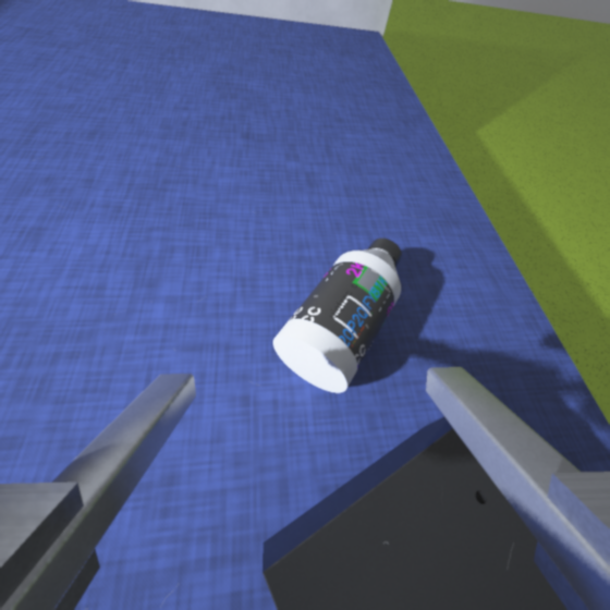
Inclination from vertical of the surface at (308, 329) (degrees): 70 deg
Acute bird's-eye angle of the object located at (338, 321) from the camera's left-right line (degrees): 57 deg
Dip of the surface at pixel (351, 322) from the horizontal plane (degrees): 20 deg
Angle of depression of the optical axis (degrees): 58 deg
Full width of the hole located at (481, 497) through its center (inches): 0.2 inches
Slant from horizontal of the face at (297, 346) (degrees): 90 deg
